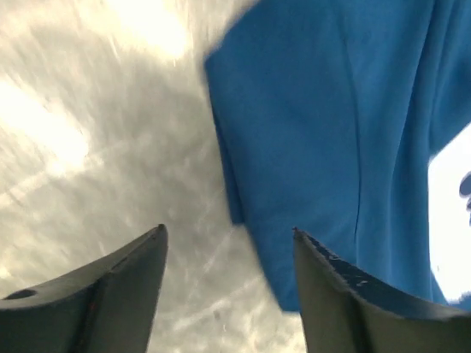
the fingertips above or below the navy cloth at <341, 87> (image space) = below
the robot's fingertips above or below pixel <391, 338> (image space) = above
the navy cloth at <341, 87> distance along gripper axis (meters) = 0.104
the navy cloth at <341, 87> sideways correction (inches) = right by 2.6
